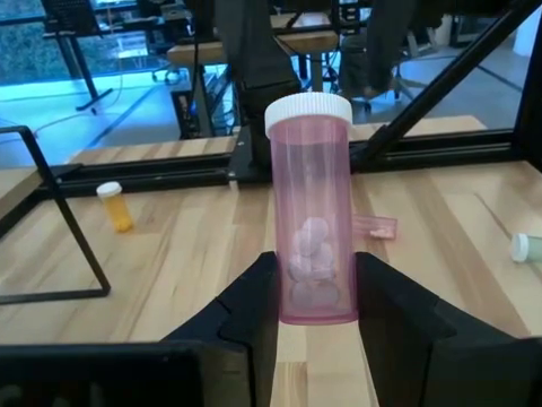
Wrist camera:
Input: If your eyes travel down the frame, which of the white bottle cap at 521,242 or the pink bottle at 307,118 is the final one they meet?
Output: the white bottle cap
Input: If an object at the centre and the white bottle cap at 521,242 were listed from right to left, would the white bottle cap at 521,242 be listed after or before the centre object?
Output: before
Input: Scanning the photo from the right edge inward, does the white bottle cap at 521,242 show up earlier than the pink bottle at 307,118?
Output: yes
